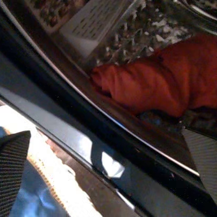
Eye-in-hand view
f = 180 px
Please tell me the depth of the point at (39, 147) as seen from the camera. Use millimetres. Use a full sentence.

The point at (39, 147) sits 251 mm from the camera.

Give the depth of the point at (90, 197) relative to the camera. Use millimetres. Use a full sentence.

Seen from the camera, the point at (90, 197) lies at a depth of 218 mm.

How far is the point at (99, 194) from where the picture was taken? Use millimetres. Use a full sentence.

In camera coordinates, the point at (99, 194) has a depth of 218 mm.

What distance separates the point at (46, 161) from the point at (99, 194)? Use millimetres. Reply in plain English.

Straight-line distance, the point at (46, 161) to the point at (99, 194): 87 mm.

At what distance from the camera does the point at (46, 161) appear? Use millimetres. Use a full sentence.

Seen from the camera, the point at (46, 161) lies at a depth of 243 mm.

Say how far the point at (85, 207) is from the point at (84, 173). Use millimetres. Use a full sentence.

distance from the point at (85, 207) to the point at (84, 173) is roughly 40 mm

